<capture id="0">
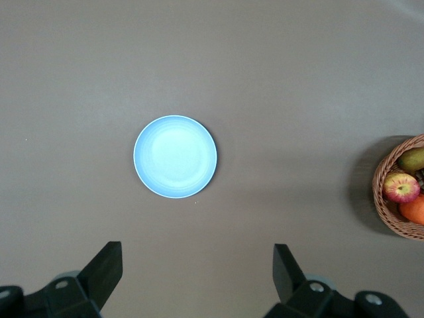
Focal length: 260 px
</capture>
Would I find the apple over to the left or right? right
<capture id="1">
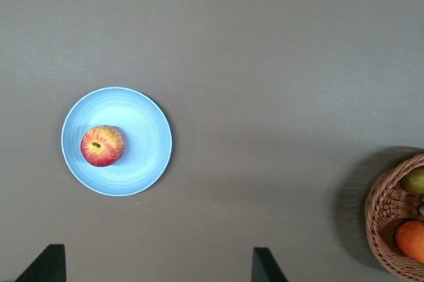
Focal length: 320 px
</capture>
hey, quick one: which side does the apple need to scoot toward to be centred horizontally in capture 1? right
